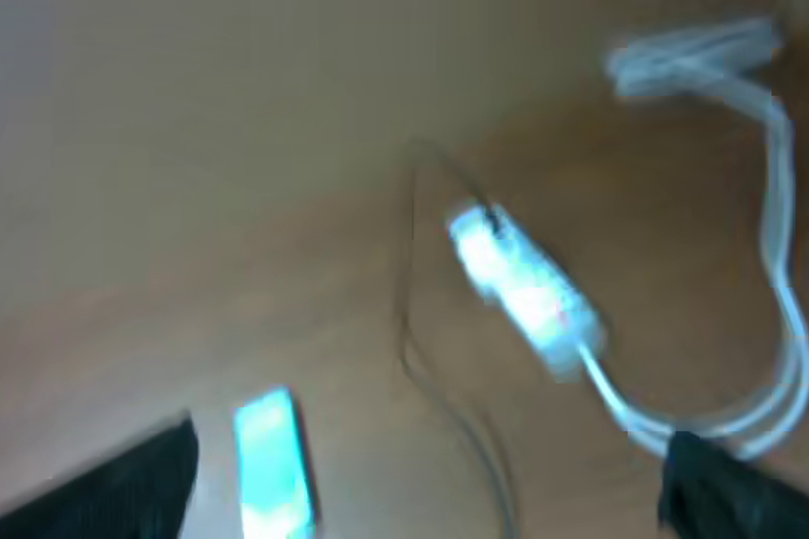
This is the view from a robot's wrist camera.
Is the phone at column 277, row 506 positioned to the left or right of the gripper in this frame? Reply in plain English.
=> The lateral correction needed for the phone at column 277, row 506 is to the left.
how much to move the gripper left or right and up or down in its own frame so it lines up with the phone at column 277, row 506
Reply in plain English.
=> To line the gripper up with the phone at column 277, row 506 in its own frame, it should move 14.8 cm left and 32.8 cm down.
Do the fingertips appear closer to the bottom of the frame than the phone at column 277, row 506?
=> No.
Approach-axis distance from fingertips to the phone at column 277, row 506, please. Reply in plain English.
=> The remaining forward travel before the fingers are even with the phone at column 277, row 506 is 25.2 cm.
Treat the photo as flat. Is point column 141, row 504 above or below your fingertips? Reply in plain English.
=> Point column 141, row 504 appears below the fingertips in the photo.
